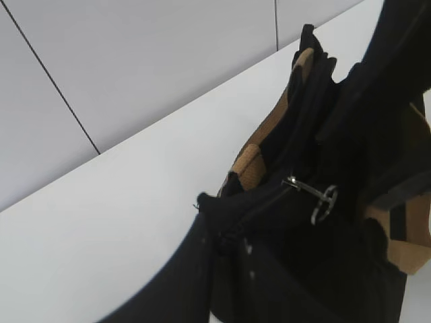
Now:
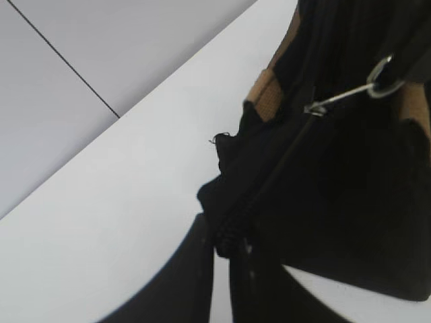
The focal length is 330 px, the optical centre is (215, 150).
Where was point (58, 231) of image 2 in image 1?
[11, 261]
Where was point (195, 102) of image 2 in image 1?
[177, 151]
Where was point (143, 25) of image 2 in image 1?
[141, 72]
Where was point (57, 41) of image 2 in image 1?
[56, 73]
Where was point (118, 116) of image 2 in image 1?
[98, 152]
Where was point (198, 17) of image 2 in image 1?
[193, 73]
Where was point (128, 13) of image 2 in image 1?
[129, 60]
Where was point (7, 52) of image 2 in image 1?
[4, 75]
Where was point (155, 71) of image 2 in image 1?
[143, 115]
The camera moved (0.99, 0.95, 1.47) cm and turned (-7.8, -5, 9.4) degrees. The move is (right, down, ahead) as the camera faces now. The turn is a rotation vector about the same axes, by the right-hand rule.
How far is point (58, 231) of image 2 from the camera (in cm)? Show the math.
Same point in image 1: (11, 261)
Lens distortion: small
With the camera's turn undone = (11, 261) rotated by (7.8, 5, -9.4) degrees = (71, 236)
Parallax in x = 71 - 58 = 13 px
Pixels from centre = 71 - 215 = -144 px
Depth = (focal length * move right - pixels from centre * move ahead) / parallax = (330 * 0.99 - (-144) * 1.47) / 13 = (326.7 - (-211.68)) / 13 = 538.38 / 13 = 41.4 cm
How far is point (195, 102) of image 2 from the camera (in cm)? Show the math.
Same point in image 1: (177, 151)
Lens distortion: small
With the camera's turn undone = (177, 151) rotated by (7.8, 5, -9.4) degrees = (203, 110)
Parallax in x = 203 - 195 = 8 px, too small to triangulate
Depth: about 45.8 cm
